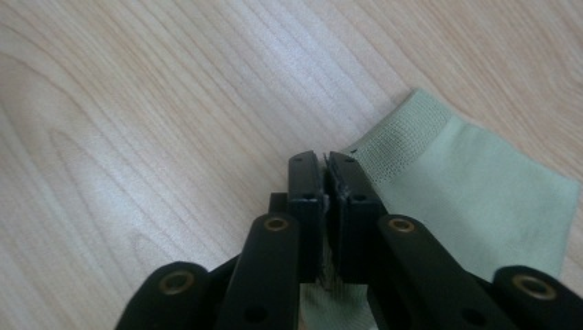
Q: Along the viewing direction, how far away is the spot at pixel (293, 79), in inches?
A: 4.7 inches or so.
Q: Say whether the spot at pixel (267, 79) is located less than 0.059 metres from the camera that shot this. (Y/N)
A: N
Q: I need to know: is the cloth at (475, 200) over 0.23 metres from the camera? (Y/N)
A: N
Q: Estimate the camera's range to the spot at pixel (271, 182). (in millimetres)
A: 113 millimetres.
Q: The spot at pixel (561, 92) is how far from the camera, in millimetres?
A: Close to 129 millimetres.
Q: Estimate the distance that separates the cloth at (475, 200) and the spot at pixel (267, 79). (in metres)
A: Approximately 0.096 metres.
